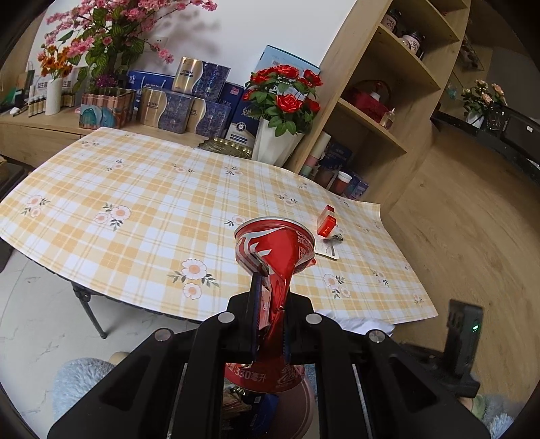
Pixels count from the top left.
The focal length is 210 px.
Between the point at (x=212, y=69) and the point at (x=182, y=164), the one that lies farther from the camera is the point at (x=212, y=69).
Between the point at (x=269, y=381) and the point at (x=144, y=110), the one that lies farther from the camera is the point at (x=144, y=110).
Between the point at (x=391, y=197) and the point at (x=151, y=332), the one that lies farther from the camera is the point at (x=391, y=197).
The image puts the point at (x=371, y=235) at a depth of six hundred ninety-seven millimetres.
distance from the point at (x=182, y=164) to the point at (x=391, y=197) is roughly eight hundred ninety-three millimetres
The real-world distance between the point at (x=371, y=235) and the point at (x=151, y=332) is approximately eight hundred sixty-three millimetres.
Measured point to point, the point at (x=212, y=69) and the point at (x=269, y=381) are nine hundred twenty-five millimetres apart.
